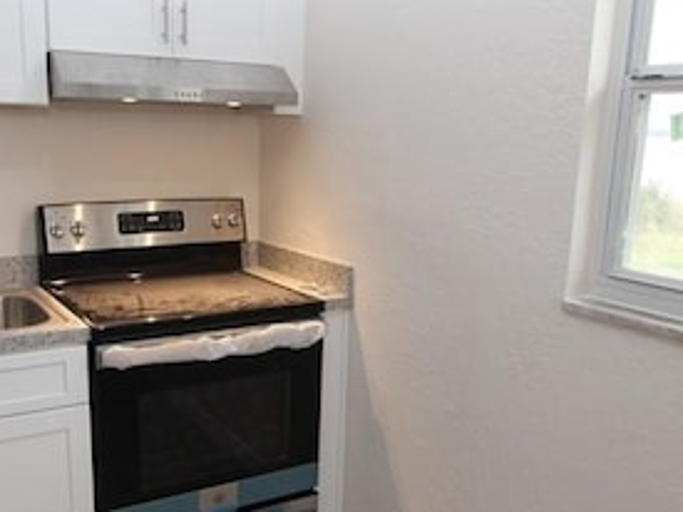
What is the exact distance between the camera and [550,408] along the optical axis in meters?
1.77

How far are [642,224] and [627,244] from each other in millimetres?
53

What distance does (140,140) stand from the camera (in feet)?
8.35

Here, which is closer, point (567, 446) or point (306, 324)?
point (567, 446)

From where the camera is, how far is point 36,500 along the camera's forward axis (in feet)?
6.31

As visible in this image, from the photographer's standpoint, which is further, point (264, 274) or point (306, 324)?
point (264, 274)

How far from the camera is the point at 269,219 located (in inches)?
110

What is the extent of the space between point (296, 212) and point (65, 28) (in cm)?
97

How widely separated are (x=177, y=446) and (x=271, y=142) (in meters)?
1.18

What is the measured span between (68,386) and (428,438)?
1015 millimetres

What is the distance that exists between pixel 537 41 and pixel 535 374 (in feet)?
2.53

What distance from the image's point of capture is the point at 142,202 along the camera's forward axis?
253cm

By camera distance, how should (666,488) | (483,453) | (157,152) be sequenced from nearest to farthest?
(666,488) → (483,453) → (157,152)

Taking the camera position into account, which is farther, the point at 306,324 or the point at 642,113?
the point at 306,324

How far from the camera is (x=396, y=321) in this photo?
220 cm

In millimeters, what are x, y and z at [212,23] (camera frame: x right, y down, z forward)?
(-408, -718, 2308)

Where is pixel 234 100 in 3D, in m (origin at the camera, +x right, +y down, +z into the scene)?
(-0.33, -0.47, 2.28)

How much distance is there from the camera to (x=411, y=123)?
82.3 inches

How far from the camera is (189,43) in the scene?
7.46 feet

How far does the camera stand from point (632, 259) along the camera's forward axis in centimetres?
167

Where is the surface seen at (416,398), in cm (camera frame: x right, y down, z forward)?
(21, 42, 216)

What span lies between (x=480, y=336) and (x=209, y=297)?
834 mm

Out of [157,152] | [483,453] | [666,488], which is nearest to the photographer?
[666,488]
